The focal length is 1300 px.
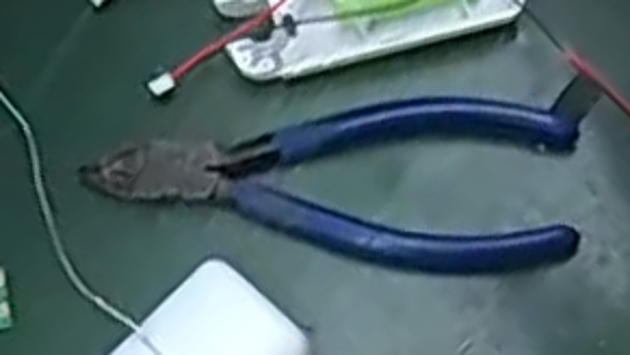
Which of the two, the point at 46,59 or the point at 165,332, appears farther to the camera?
the point at 46,59

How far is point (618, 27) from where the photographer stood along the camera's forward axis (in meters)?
0.42

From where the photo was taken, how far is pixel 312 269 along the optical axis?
15.78 inches

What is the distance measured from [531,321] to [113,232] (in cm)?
13.1

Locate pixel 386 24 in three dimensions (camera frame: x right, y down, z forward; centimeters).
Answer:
(2.3, -4.9, 41.7)

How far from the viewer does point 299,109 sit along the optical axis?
42.1 cm

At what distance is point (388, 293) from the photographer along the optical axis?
1.307 feet

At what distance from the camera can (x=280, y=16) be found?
1.412 ft

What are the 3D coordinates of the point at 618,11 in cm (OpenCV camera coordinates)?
(9.9, -5.4, 42.1)

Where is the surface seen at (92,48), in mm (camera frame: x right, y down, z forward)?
(-72, -42, 428)

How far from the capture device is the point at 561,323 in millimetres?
391

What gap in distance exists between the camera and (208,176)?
40.6 centimetres

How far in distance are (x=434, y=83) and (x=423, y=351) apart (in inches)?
3.54

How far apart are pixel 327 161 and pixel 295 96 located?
2.8cm

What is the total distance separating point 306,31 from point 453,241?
8.5 cm

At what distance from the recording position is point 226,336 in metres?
0.38

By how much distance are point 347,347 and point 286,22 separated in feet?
0.36

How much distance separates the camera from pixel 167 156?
408 mm

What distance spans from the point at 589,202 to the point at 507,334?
0.05 meters
